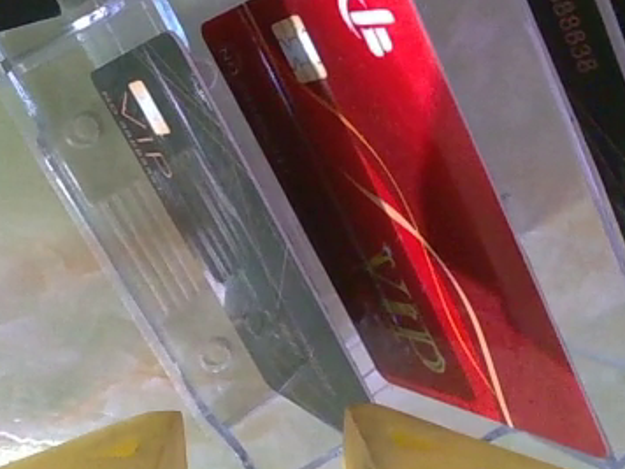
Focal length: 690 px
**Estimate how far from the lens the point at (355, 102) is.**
Approximately 10.4 cm.

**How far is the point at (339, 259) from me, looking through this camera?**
Approximately 13.7 cm.

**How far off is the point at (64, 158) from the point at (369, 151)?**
Approximately 7.3 cm.

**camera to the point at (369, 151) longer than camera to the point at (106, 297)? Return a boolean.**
False

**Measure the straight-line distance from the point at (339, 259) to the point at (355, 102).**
Approximately 4.1 cm.

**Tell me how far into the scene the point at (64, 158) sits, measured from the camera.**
Approximately 14.5 cm.

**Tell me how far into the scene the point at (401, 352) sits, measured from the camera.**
Approximately 14.1 cm.

